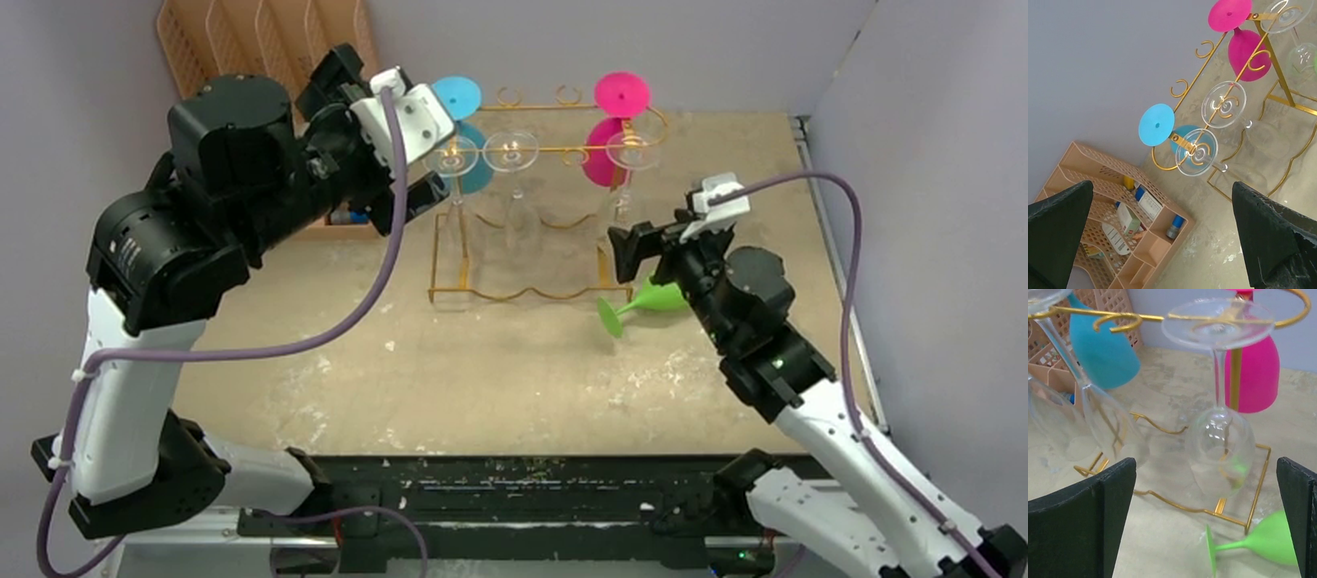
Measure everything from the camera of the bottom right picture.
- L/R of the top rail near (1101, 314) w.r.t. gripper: Left
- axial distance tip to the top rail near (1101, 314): 0.121 m
